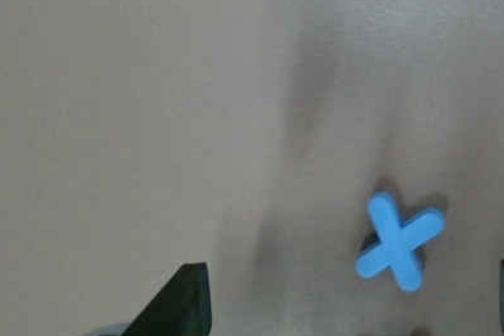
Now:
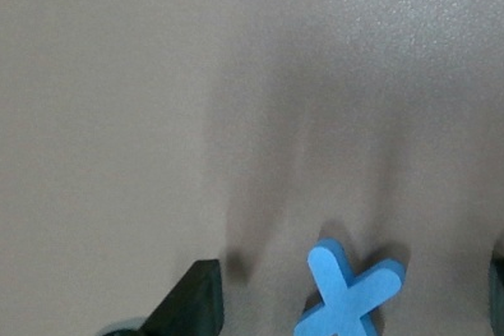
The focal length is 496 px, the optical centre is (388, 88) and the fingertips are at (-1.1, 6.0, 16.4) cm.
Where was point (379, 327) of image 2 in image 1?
[423, 260]
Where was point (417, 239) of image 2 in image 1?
[454, 191]
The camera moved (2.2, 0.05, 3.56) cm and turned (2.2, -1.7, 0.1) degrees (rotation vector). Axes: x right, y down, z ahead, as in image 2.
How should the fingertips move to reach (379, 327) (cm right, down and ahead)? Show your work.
Match in image 1: (423, 260)
Lens distortion: small
With the camera's turn undone = (423, 260) rotated by (-2.2, 1.7, -0.1) degrees = (439, 282)
Shift in x = 439 − 379 = 60 px
Pixels from centre = 439 − 388 = 51 px
Depth = (focal length × move right − pixels from centre × move ahead) ÷ shift = (496 × 2.2 − 51 × 3.56) ÷ 60 = (1091.2 − 181.56) ÷ 60 = 909.64 ÷ 60 = 15.2 cm
Right of the camera = (x − centre x) × depth ÷ focal length = (379 − 388) × 15.2 ÷ 496 = -0.3 cm
Down from the camera = (y − centre y) × depth ÷ focal length = (327 − 88) × 15.2 ÷ 496 = 7.3 cm
Offset = (right, down, depth) − fingertips = (-0.3, 7.3, 15.2) − (-1.1, 6.0, 16.4) = (0.8, 1.3, -1.2) cm
Would closing now pinch that exact spot? maybe
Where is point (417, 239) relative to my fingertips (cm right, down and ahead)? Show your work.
Match in image 1: (454, 191)
Lens distortion: small
With the camera's turn undone = (454, 191) rotated by (-2.2, 1.7, -0.1) degrees = (470, 211)
Shift in x = 470 − 417 = 53 px
Pixels from centre = 470 − 388 = 82 px
Depth = (focal length × move right − pixels from centre × move ahead) ÷ shift = (496 × 2.2 − 82 × 3.56) ÷ 53 = (1091.2 − 291.92) ÷ 53 = 799.28 ÷ 53 = 15.1 cm
Right of the camera = (x − centre x) × depth ÷ focal length = (417 − 388) × 15.1 ÷ 496 = 0.9 cm
Down from the camera = (y − centre y) × depth ÷ focal length = (239 − 88) × 15.1 ÷ 496 = 4.6 cm
Offset = (right, down, depth) − fingertips = (0.9, 4.6, 15.1) − (-1.1, 6.0, 16.4) = (2.0, -1.4, -1.3) cm
Would closing now pinch that exact spot? maybe
